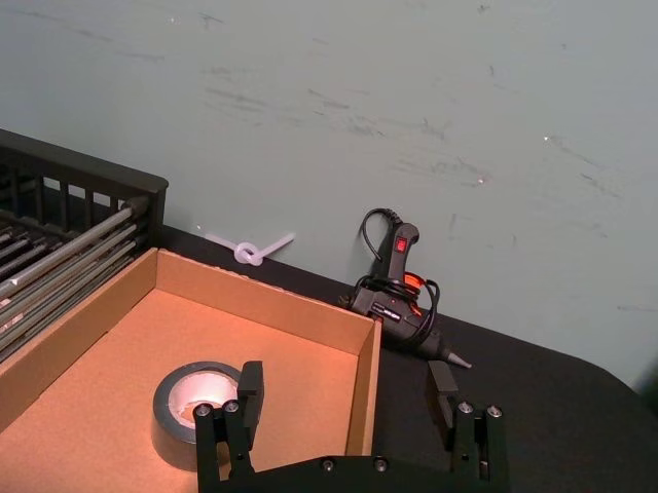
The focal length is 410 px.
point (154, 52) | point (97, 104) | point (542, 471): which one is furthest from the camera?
point (97, 104)

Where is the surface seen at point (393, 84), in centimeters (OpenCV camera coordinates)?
(5.3, -14.6, 35.0)

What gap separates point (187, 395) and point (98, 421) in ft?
0.172

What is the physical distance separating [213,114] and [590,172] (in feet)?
1.153

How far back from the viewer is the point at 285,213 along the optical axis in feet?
1.376

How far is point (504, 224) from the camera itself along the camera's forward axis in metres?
0.387

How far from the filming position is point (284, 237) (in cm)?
43.1

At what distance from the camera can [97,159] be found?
1.134ft

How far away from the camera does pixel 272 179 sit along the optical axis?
406 millimetres

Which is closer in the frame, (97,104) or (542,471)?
(542,471)

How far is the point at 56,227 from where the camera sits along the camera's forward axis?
1.181 ft

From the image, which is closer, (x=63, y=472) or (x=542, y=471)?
(x=63, y=472)

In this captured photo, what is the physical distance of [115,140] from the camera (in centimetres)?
42.5

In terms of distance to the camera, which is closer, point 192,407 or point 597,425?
point 192,407

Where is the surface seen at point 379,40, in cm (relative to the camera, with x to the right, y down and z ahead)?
(4.0, -17.8, 33.8)

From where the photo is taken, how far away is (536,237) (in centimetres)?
38.8

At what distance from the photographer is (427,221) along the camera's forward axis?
0.397 m

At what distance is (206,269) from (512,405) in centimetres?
28.4

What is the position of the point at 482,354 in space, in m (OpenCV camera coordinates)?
(0.148, 0.100, 0.395)

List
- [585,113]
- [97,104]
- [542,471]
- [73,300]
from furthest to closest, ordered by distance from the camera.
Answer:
[97,104], [585,113], [542,471], [73,300]

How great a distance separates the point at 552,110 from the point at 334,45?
19.3 cm

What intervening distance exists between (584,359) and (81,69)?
23.86 inches

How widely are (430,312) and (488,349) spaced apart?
10.5cm
